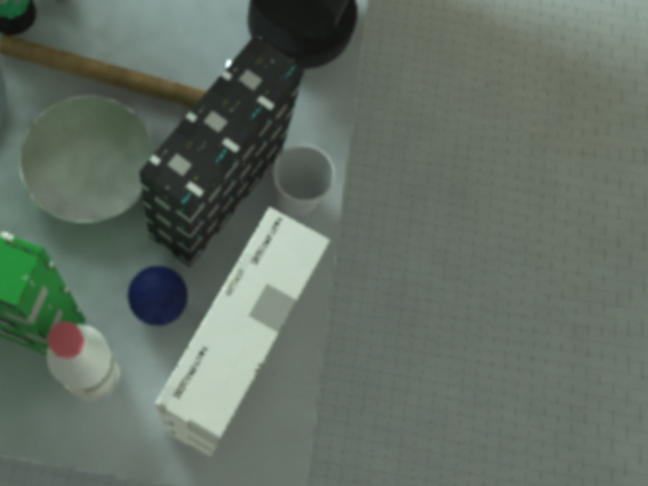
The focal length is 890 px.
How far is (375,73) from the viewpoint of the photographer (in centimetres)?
189.8

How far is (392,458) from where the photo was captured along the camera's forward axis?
5.534 feet

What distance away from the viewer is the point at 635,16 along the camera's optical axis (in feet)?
6.63

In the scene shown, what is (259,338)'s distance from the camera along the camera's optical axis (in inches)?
27.81

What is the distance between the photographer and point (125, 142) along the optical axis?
1041mm

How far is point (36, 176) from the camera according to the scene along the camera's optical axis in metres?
1.00

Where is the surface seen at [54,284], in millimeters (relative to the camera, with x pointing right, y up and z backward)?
(-241, -37, -778)

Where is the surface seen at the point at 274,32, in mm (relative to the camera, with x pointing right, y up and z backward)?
(-61, 256, -1080)

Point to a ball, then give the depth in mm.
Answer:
[157, 296], 941 mm

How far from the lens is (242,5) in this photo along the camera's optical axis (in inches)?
44.23

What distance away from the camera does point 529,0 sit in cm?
199.7
